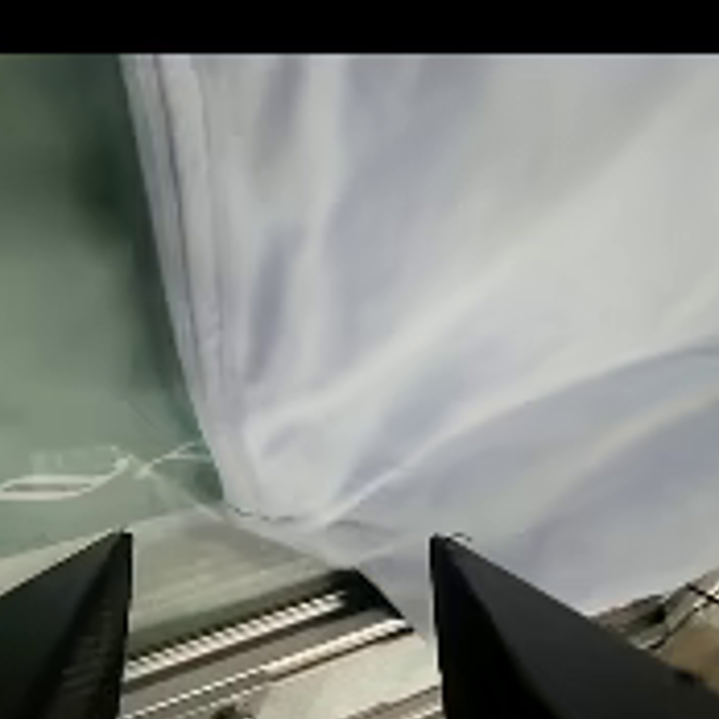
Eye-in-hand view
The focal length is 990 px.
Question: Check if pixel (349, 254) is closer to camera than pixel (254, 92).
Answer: No.

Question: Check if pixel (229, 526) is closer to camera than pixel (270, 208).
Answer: No.

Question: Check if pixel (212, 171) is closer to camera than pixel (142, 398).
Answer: Yes.

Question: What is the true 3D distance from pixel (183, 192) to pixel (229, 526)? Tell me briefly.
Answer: It's about 0.105 m.

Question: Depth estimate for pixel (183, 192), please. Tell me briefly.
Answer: About 0.157 m from the camera.

